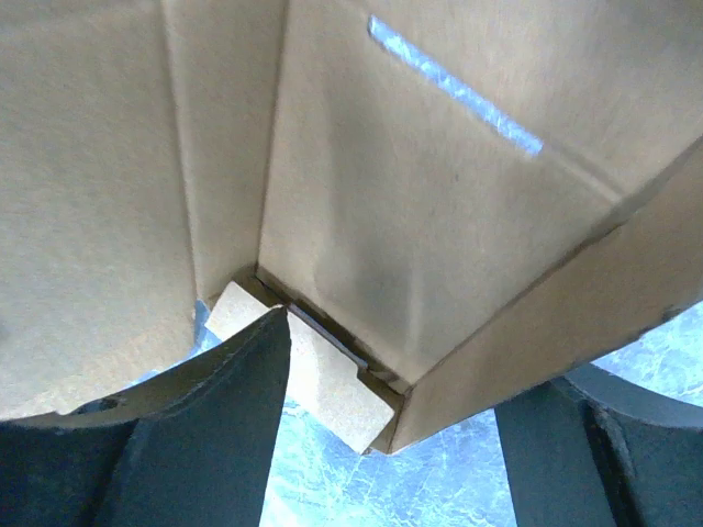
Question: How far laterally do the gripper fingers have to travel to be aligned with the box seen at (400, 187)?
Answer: 0.4 cm to the right

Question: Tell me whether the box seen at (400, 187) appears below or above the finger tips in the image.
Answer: above

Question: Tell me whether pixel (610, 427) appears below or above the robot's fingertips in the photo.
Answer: below

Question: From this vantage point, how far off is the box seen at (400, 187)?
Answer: 11.6 cm

